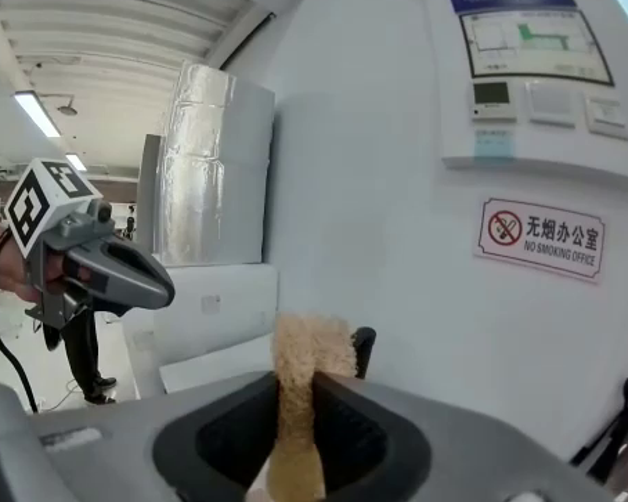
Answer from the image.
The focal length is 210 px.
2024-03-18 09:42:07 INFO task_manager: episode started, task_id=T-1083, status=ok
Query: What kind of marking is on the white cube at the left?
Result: Black-and-white square marker patterns
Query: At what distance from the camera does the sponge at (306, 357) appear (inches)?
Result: 3.8
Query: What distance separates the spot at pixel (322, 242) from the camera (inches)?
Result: 24.6
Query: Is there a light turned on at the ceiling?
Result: Yes, on the left side
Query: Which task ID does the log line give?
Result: T-1083
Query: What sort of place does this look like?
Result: An indoor office or workspace
